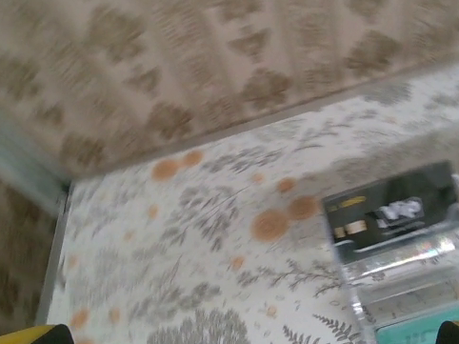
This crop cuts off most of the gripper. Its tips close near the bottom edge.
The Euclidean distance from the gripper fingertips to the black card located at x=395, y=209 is 20.5 centimetres.
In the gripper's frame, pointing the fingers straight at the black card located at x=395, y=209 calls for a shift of 10.5 centimetres to the right and 4.8 centimetres down.
